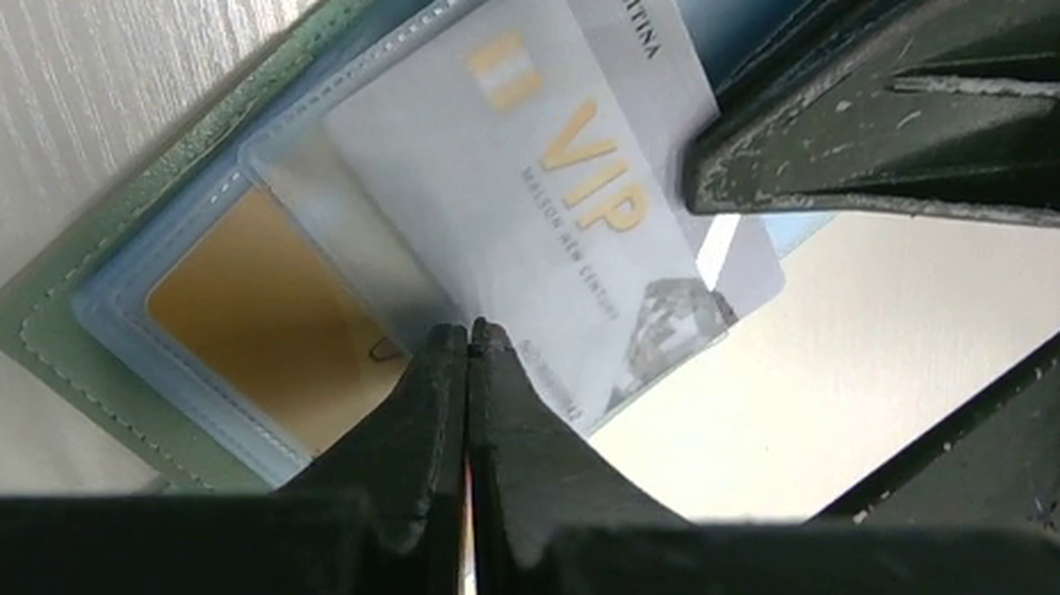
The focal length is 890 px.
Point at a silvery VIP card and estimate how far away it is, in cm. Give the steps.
Position in the image: (493, 144)
Edges: (441, 283), (711, 96)
Size in pixels = √((711 - 441)² + (283 - 96)²) = 328 px
Physical size ≈ 5.6 cm
Depth = focal length · physical size / size in pixels = 890 · 5.6 / 328 = 15.2 cm
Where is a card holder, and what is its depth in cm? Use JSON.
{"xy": [33, 322], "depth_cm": 11.9}
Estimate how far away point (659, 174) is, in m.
0.156
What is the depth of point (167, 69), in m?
0.120
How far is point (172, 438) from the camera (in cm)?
13.3
